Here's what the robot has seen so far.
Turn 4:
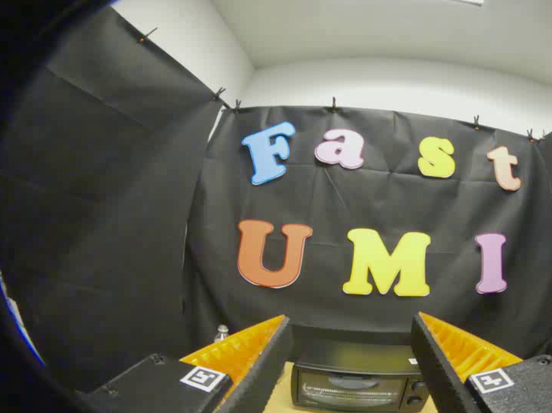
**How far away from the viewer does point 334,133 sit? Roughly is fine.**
113 cm

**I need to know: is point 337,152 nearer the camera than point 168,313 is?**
nope

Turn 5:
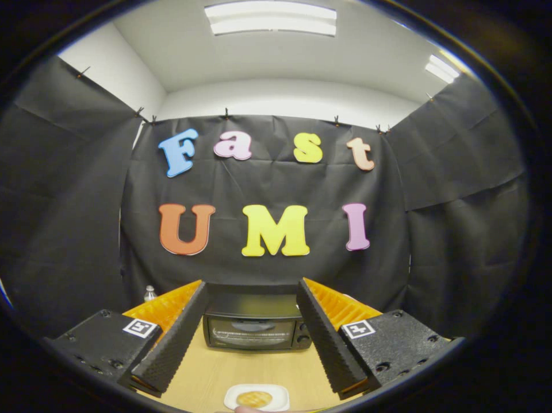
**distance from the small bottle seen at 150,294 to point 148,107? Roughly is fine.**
215 cm

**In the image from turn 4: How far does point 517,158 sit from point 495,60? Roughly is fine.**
151 cm

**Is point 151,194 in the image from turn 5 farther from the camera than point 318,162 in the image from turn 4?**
nope

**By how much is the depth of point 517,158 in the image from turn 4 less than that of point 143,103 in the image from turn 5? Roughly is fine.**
50 cm

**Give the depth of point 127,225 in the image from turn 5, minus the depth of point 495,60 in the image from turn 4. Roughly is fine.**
-40 cm

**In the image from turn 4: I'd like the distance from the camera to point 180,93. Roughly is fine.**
101 cm

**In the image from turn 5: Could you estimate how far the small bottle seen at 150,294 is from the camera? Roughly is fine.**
49 cm

